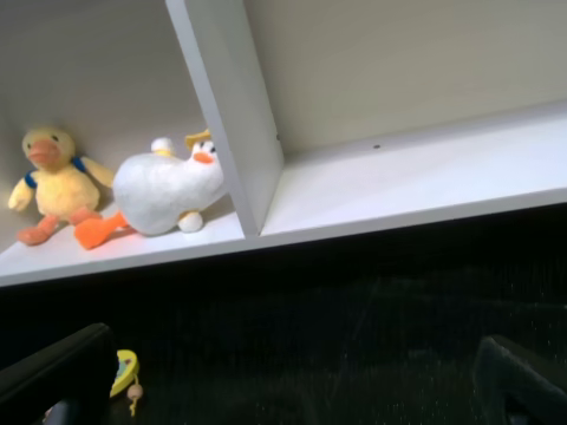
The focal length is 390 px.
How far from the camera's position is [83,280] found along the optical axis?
503mm

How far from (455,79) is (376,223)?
25.1 cm

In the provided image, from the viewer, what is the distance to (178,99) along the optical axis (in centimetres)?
43.9

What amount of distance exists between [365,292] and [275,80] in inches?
10.45

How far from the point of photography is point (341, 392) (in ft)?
0.901

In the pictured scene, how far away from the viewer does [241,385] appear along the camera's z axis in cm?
30.3

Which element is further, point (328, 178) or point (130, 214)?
point (328, 178)

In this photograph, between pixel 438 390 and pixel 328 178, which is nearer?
pixel 438 390

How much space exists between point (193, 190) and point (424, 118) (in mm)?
296

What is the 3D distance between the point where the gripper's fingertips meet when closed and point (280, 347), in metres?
0.242

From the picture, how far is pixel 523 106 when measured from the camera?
0.450 m

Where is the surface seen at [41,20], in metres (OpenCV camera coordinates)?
(-0.250, -0.199, 0.412)

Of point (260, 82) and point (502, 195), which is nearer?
point (502, 195)

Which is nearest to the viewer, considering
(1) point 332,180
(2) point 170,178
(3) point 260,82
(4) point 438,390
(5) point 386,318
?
(4) point 438,390

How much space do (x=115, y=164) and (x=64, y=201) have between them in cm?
7.1

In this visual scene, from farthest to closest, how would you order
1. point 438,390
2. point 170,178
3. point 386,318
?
point 170,178, point 386,318, point 438,390

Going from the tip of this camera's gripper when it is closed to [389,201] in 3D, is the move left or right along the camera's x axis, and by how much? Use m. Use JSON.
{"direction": "right", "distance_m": 0.085}

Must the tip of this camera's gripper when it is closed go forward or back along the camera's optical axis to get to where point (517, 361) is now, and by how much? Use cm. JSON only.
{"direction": "back", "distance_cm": 1.7}

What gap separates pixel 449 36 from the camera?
42.4 centimetres

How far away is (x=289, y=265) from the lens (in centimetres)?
42.4

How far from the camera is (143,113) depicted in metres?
0.449

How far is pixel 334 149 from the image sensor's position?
0.474m

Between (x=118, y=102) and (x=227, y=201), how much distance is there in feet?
0.599

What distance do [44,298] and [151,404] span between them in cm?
28.5

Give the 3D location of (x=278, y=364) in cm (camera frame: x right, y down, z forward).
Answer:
(-0.4, 12.3, 31.2)

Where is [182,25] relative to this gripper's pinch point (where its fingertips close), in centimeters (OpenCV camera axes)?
(-7.0, -15.3, 15.4)

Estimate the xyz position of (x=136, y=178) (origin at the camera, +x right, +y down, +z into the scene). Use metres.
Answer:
(-0.130, -0.030, 0.350)
